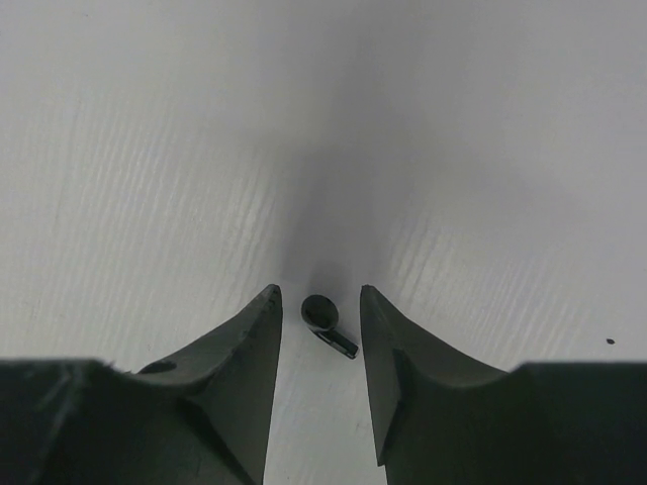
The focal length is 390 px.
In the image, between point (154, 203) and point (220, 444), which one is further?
point (154, 203)

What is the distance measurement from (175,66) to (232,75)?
0.021m

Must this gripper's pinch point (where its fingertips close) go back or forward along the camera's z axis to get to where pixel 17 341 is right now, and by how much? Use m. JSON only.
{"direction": "forward", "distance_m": 0.018}

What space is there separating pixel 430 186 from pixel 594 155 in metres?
0.061

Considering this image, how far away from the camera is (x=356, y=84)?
141 millimetres

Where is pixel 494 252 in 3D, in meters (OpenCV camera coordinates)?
(0.066, 0.003, 0.153)

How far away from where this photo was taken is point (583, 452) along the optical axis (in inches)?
1.17

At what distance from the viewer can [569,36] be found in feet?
0.444

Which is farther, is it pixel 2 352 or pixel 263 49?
pixel 2 352

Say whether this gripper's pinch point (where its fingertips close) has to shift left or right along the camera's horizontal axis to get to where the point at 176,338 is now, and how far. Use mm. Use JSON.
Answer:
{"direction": "left", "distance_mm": 61}

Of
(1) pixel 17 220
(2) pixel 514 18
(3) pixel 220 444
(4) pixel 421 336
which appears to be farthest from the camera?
(1) pixel 17 220

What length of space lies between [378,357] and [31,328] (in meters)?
0.154

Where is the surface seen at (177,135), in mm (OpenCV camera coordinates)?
(-55, -41, 146)

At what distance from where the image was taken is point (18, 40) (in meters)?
0.140

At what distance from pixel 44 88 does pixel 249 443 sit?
146mm

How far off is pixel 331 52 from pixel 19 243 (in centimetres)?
14.4

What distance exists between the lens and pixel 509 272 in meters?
0.155

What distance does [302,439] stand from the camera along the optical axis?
175 millimetres

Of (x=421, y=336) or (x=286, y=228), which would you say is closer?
(x=421, y=336)

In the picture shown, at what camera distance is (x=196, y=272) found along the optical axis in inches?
6.24

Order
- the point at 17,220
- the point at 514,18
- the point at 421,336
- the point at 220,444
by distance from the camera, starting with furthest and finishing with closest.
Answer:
1. the point at 17,220
2. the point at 514,18
3. the point at 421,336
4. the point at 220,444

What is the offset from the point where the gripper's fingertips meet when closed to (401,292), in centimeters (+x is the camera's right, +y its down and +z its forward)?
(3.2, 0.1, 0.9)

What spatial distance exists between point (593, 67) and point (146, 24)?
159 mm

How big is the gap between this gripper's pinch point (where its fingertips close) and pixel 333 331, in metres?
0.021

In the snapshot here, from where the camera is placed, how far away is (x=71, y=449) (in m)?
0.031

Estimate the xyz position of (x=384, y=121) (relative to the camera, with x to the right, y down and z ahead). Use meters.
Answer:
(0.022, -0.045, 0.143)

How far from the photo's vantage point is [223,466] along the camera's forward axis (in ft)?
0.232
